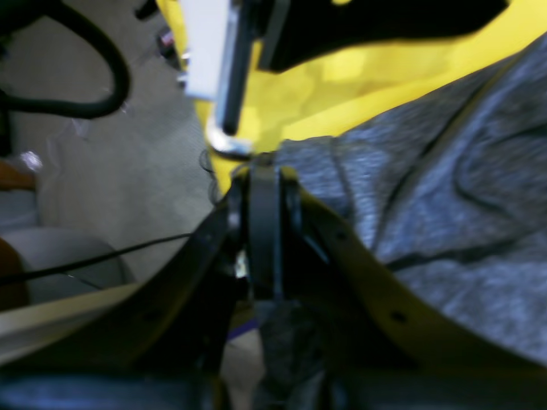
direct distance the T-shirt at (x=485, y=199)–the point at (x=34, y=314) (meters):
0.215
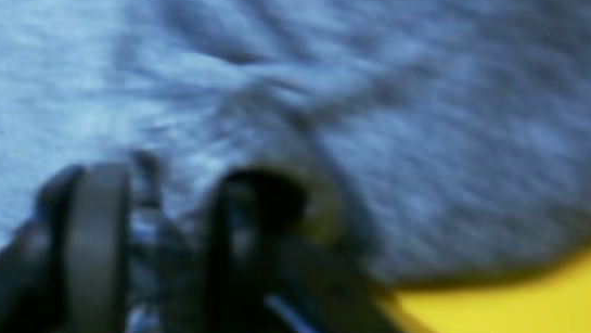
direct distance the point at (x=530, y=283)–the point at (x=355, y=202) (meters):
0.033
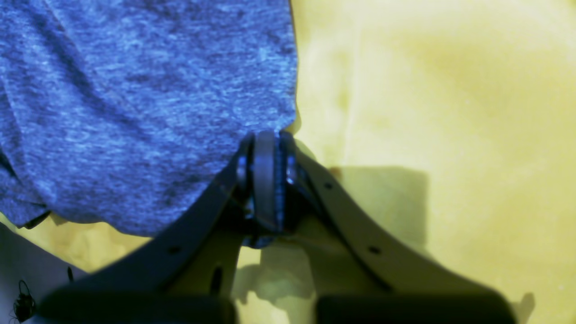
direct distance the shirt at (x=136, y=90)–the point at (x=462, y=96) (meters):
0.152
